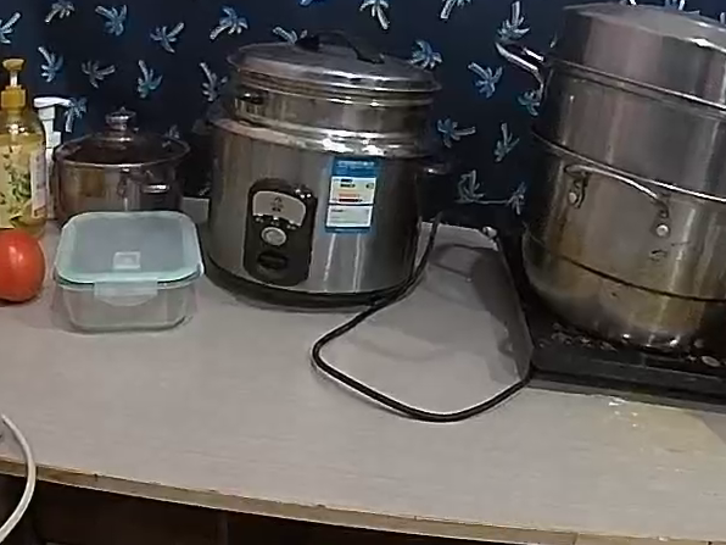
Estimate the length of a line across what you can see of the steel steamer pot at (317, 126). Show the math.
Actual size ≈ 22.4 cm
Opposite edges: (213, 159), (425, 176)
Size in the image = √((425 − 213)² + (176 − 159)²) = 213 px
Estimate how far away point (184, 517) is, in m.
0.660
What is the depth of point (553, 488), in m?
0.584
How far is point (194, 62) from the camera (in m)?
0.965
